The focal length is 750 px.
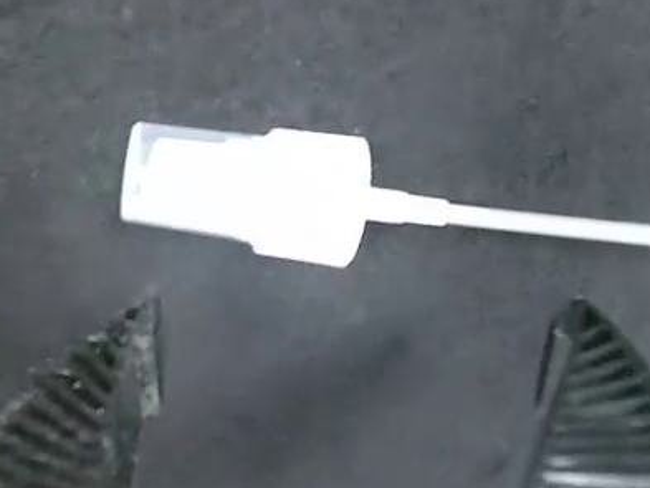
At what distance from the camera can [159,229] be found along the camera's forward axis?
0.490 feet

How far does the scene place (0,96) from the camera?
0.424 ft

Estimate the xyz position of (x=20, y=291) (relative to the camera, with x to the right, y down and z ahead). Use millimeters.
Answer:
(-63, 10, 151)

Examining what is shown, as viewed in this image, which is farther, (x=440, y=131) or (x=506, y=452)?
(x=506, y=452)

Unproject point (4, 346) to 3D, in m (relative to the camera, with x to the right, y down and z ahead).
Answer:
(-0.069, 0.022, 0.158)

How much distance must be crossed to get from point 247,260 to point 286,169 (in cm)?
2.5

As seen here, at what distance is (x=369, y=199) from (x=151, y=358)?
5.9 centimetres

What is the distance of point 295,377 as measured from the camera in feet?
0.58

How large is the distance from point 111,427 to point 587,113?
11.0 centimetres

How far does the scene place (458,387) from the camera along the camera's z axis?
0.620 feet

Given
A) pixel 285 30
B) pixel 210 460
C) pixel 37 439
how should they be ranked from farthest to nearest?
pixel 210 460 → pixel 285 30 → pixel 37 439

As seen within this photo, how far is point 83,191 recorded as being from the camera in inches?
5.60

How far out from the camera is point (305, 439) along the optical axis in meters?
0.19

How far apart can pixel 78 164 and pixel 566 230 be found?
0.340 feet

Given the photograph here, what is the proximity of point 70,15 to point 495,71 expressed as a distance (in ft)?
0.26

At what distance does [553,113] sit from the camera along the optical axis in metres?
0.15

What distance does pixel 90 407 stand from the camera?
100mm

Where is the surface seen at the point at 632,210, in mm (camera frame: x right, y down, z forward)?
(65, -7, 170)

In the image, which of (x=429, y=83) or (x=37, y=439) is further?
(x=429, y=83)

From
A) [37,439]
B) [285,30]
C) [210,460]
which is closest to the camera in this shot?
[37,439]

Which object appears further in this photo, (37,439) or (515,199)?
(515,199)

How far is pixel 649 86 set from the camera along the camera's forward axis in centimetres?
15.4

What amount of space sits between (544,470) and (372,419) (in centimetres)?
9.9
